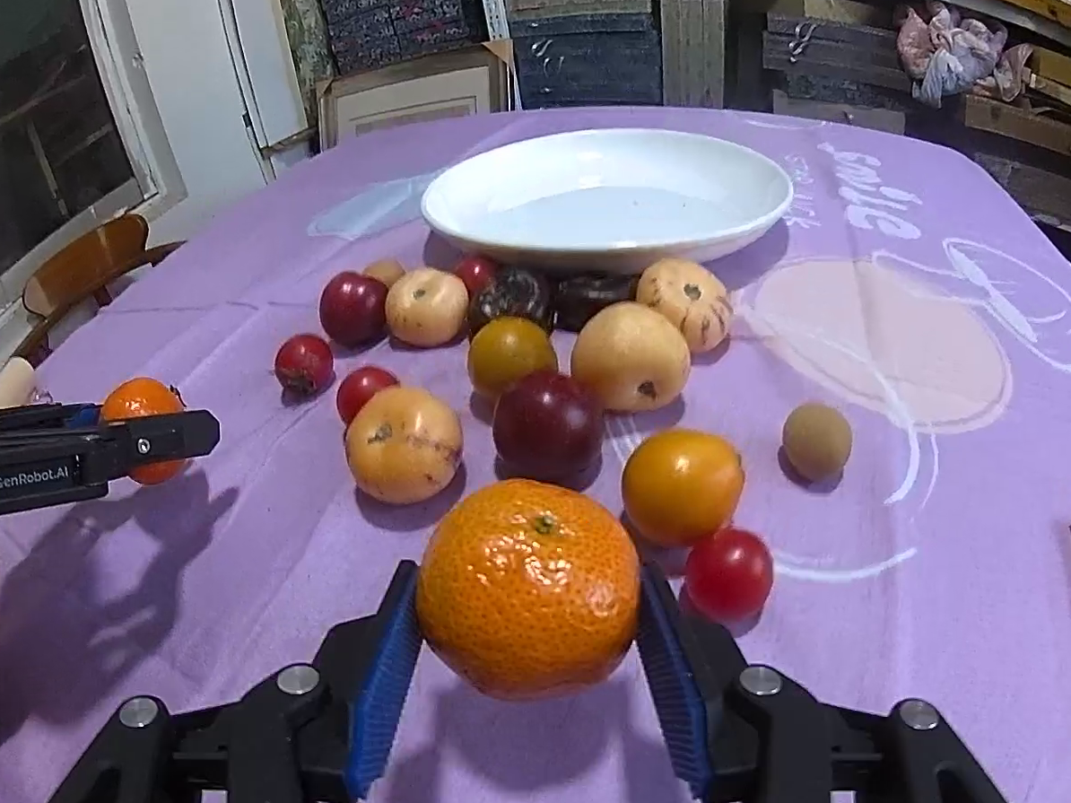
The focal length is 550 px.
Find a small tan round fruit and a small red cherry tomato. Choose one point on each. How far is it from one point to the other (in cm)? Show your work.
Small tan round fruit: at (627, 356), depth ≈ 20.4 cm
Small red cherry tomato: at (727, 567), depth ≈ 15.0 cm
Difference in the image plane ≈ 7.1 cm
Depth difference = 20.4 - 15.0 = 5.4 cm
Distance = √(difference in the image plane² + depth difference²) = √(7.1² + 5.4²) = 8.9 cm
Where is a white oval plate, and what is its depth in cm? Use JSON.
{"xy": [603, 198], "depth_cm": 38.8}
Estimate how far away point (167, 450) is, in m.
0.18
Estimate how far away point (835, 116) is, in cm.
103.3
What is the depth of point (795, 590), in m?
0.16
